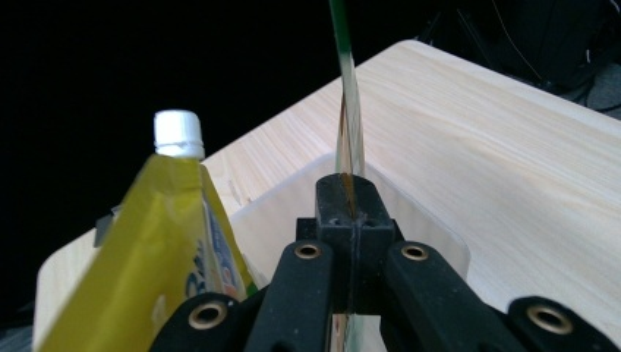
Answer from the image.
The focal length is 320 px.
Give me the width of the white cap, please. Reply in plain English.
2.0 cm, roughly.
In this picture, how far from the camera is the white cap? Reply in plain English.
About 14.2 cm from the camera.
